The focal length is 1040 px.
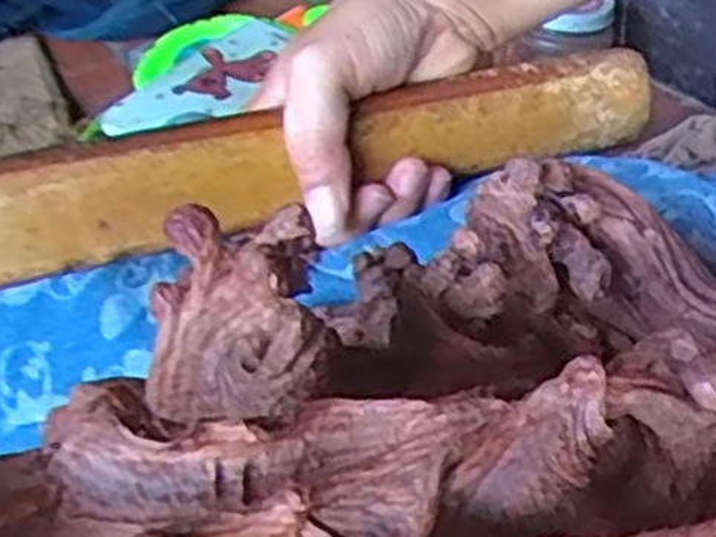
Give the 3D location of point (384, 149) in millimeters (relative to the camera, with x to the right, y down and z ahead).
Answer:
(10, -43, 374)

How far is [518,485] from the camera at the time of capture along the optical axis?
172 millimetres

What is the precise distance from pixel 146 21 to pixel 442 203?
615 mm

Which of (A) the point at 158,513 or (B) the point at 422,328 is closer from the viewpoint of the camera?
(A) the point at 158,513

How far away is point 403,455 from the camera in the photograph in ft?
0.500

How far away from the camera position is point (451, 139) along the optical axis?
383 mm

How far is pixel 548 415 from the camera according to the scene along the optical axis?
174mm

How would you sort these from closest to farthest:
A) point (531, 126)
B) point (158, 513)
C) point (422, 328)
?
point (158, 513)
point (422, 328)
point (531, 126)

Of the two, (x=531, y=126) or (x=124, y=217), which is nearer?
(x=124, y=217)

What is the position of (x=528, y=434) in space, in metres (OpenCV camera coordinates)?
(0.029, 0.028, 0.173)

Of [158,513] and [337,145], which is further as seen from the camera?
[337,145]

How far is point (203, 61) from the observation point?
27.71 inches

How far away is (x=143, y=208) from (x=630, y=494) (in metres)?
0.202

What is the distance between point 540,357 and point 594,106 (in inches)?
7.65

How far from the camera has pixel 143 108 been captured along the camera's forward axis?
2.172ft

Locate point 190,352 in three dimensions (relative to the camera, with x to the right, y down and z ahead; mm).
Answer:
(-30, 15, 186)

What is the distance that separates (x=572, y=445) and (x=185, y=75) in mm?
561

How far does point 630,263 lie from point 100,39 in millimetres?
712

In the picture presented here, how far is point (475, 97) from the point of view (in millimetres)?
382

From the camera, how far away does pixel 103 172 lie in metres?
0.338

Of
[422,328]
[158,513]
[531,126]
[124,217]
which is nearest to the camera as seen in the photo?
[158,513]

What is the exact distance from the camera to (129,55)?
86.6 centimetres

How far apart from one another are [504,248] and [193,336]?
9.3cm
